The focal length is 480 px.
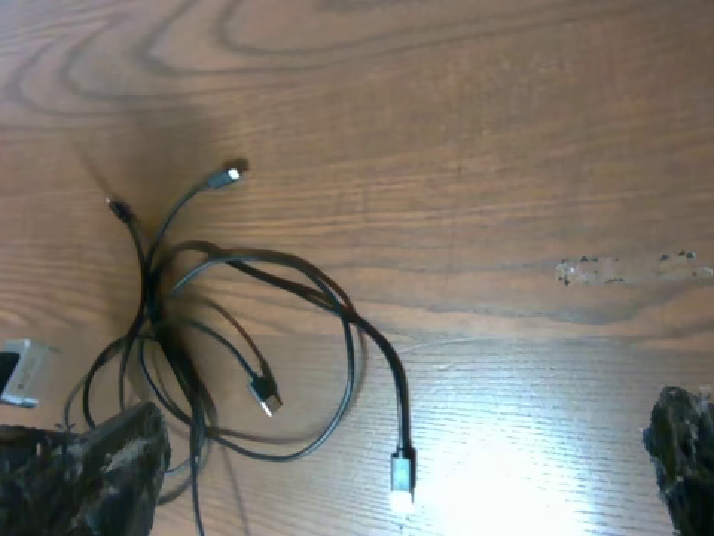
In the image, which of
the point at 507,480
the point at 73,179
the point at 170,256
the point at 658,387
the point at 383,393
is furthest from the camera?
the point at 73,179

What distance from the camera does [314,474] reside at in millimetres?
382

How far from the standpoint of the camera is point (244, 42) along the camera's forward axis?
387 mm

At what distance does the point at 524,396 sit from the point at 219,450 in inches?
10.66

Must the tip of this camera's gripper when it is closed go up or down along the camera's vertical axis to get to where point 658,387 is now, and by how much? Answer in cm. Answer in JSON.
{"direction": "down", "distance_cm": 3.4}

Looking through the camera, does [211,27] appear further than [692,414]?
Yes

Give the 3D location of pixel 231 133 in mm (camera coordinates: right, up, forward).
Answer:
(-101, 109, 399)

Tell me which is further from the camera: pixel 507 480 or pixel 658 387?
pixel 507 480

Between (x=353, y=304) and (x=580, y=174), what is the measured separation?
0.578 ft

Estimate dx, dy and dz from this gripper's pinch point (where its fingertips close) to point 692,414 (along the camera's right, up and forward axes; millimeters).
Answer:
(49, 10, -18)

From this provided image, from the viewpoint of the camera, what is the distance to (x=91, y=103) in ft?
1.57

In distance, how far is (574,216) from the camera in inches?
10.92

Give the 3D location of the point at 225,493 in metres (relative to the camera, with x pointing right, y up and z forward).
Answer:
(-0.114, -0.196, 0.429)

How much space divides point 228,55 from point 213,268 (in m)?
0.17

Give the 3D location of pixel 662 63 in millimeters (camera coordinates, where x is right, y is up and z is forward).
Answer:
(168, 113, 250)

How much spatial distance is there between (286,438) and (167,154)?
0.867 feet

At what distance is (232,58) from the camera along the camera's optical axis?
0.39 meters

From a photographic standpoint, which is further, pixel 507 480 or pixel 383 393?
pixel 383 393

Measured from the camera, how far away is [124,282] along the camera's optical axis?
1.554ft

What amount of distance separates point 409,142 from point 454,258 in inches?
3.32

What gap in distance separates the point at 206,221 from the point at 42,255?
0.23m

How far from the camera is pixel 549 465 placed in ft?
0.96

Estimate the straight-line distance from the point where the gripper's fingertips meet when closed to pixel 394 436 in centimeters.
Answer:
26.6

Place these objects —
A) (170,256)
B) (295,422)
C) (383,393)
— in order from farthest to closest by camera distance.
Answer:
(170,256)
(295,422)
(383,393)

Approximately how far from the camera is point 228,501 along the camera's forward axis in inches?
16.83

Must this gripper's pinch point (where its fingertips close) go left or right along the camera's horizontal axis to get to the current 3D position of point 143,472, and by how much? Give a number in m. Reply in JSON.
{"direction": "left", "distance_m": 0.046}

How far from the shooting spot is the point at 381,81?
13.09 inches
